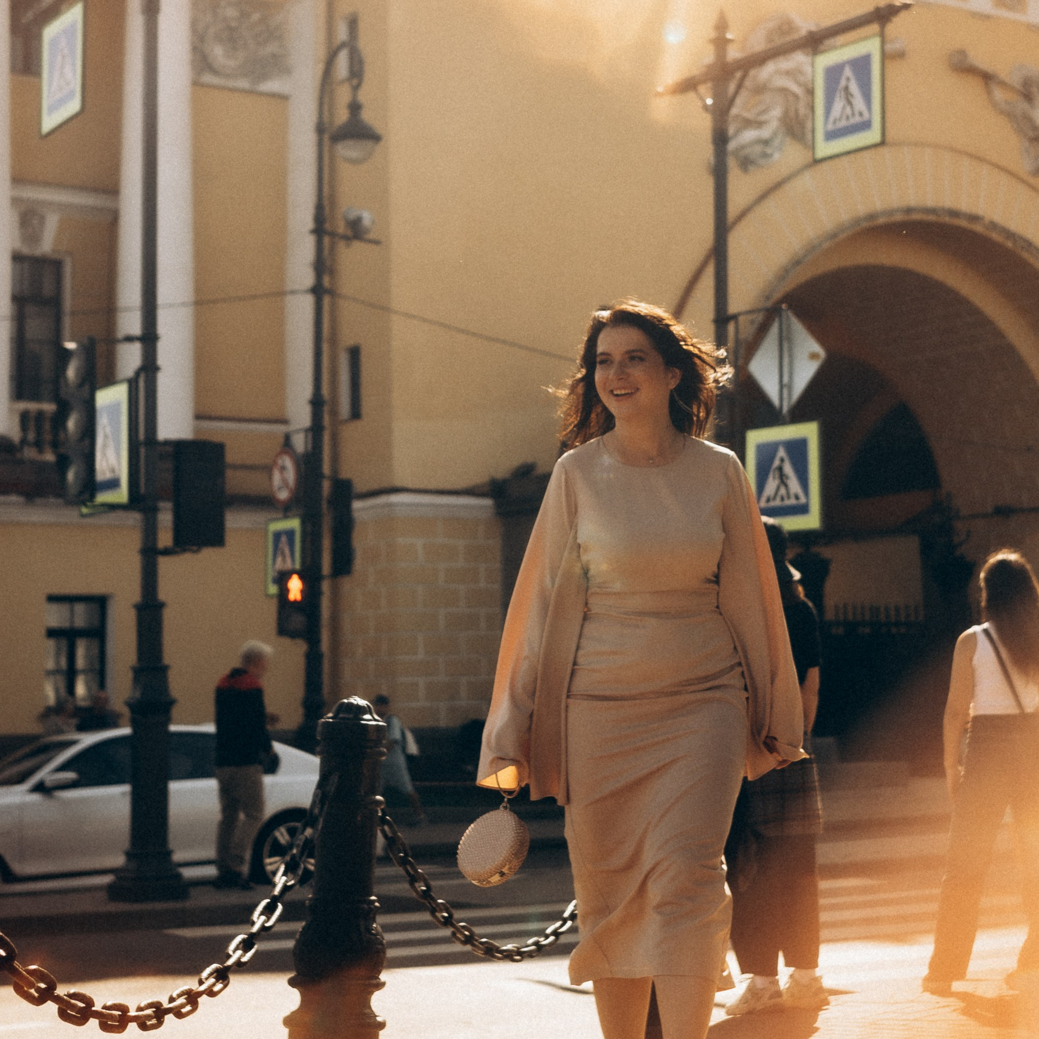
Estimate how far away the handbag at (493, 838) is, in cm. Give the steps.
Opposite edges: (461, 872), (525, 824)
Actual size ≈ 16.3 cm
Size in pixels = sqrt((525 - 461)^2 + (872 - 824)^2) = 80 px
Focal length ≈ 2020 px
Distance from the camera = focal length * actual size / size in pixels = 2020 * 16.3 / 80 = 411.6 cm
